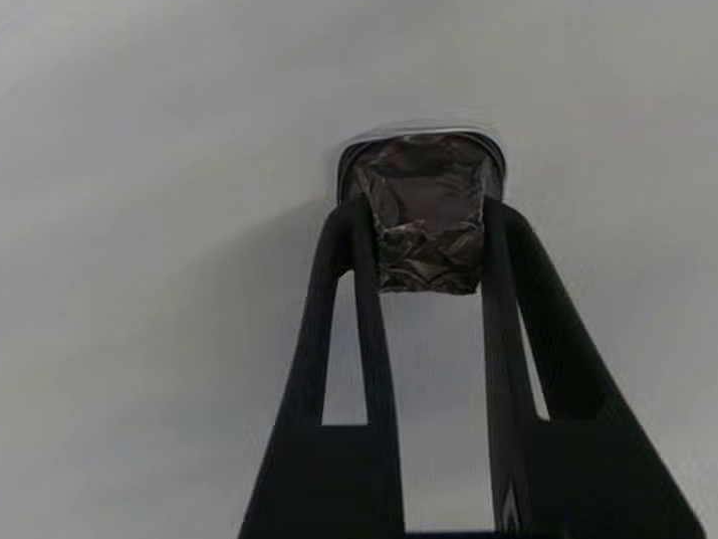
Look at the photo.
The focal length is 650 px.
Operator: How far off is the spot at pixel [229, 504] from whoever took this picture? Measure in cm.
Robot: Roughly 17.7 cm.
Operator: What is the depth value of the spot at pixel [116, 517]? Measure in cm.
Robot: The spot at pixel [116, 517] sits about 18.2 cm away.
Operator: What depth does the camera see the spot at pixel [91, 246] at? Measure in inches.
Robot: 5.7 in.
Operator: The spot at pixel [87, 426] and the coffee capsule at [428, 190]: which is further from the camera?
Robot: The spot at pixel [87, 426] is the more distant one.
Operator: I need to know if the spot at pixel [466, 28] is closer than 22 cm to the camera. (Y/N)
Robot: Y
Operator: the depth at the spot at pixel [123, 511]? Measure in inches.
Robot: Looks like 7.1 in.
